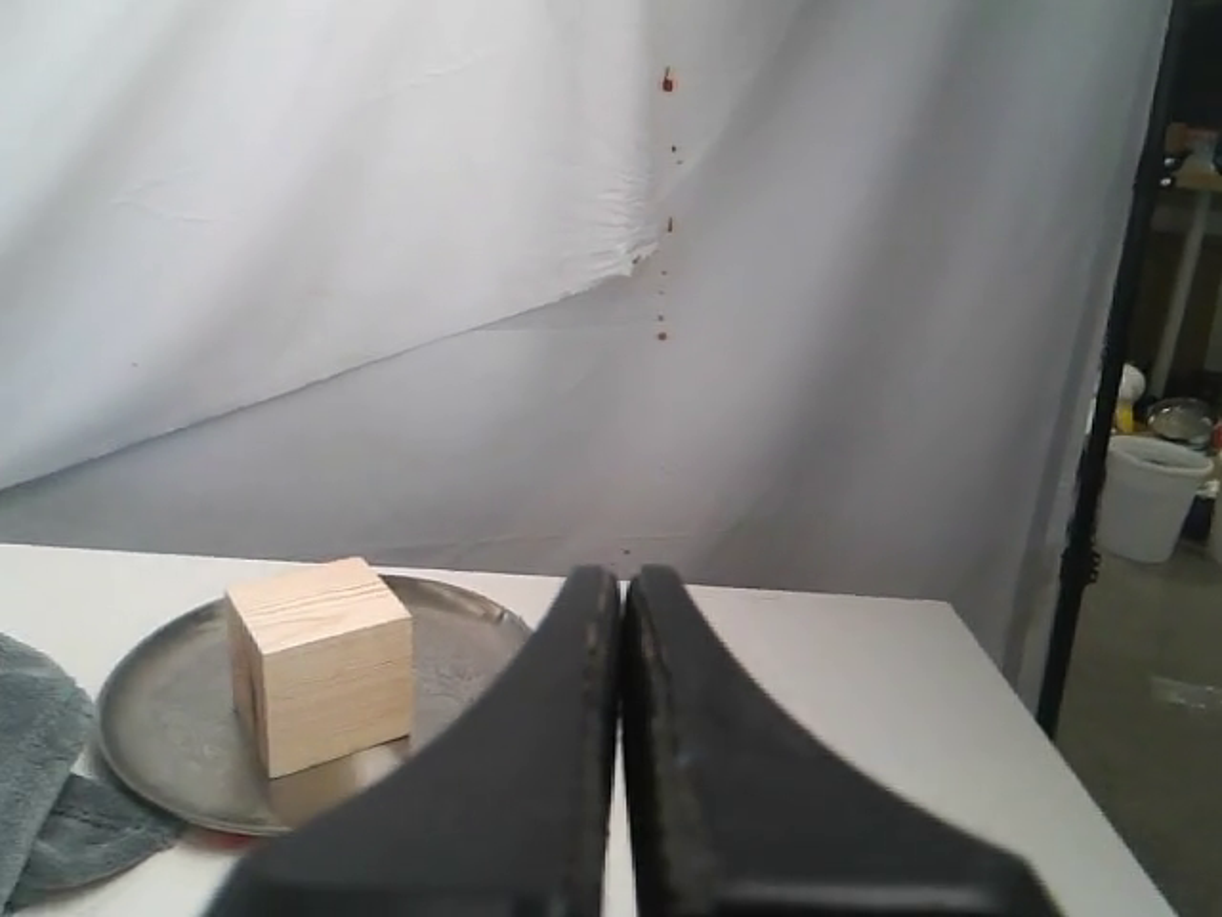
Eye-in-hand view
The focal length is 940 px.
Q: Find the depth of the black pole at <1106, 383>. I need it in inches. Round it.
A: Estimated at 39 in.
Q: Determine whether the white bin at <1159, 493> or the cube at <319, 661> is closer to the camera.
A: the cube
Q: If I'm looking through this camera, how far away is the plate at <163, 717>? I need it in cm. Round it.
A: I'd say 55 cm.
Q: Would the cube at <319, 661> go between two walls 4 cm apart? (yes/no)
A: No
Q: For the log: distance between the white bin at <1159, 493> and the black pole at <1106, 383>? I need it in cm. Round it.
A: Approximately 206 cm.
